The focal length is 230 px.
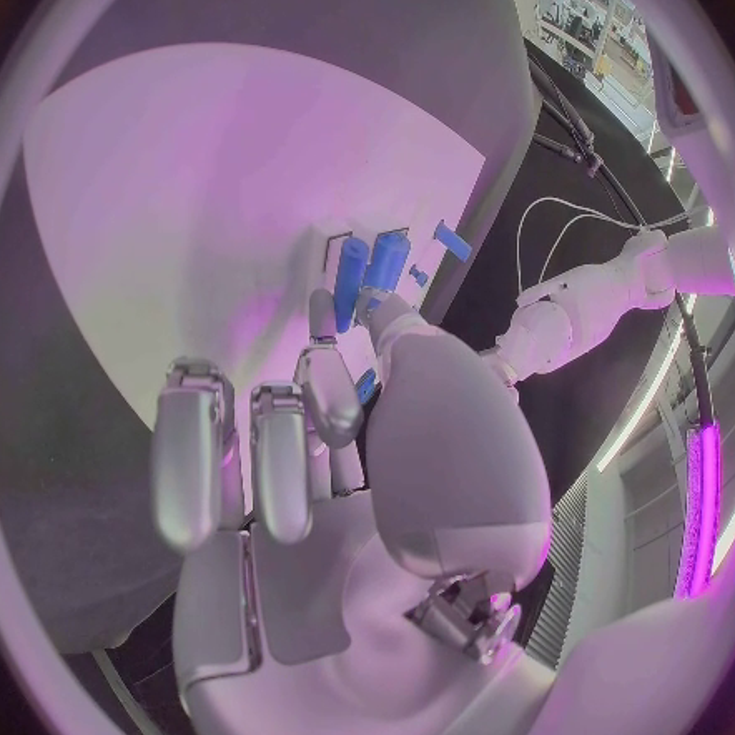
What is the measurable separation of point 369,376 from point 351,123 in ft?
0.960

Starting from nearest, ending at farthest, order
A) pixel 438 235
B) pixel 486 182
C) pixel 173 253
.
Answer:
pixel 173 253
pixel 438 235
pixel 486 182

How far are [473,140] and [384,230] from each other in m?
0.171

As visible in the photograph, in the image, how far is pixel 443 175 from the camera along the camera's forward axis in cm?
17.4

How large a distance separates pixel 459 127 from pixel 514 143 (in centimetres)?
31.2

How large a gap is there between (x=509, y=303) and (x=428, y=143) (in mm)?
609

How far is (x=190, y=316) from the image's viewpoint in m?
0.078

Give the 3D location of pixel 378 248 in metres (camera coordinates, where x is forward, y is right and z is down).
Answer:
(0.131, 0.007, -0.059)

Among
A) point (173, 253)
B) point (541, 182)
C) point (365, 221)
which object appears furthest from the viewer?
point (541, 182)

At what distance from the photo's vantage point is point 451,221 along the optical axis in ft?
0.854

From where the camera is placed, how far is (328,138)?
8.0cm

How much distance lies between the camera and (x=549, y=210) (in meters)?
0.450

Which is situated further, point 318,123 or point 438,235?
point 438,235

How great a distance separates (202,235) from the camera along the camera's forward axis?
0.065 metres

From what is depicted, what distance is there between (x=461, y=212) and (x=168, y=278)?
32.7 cm

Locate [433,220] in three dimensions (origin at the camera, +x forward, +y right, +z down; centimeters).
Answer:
(21.4, 7.0, -12.5)

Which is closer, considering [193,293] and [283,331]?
[193,293]

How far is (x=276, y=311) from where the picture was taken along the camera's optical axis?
0.122m

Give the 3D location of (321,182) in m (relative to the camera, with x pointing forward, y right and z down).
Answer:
(0.093, -0.022, -0.072)

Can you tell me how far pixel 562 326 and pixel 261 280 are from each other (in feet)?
1.231

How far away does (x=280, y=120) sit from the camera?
6.0 centimetres

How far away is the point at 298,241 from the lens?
105 millimetres

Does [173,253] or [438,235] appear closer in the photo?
[173,253]
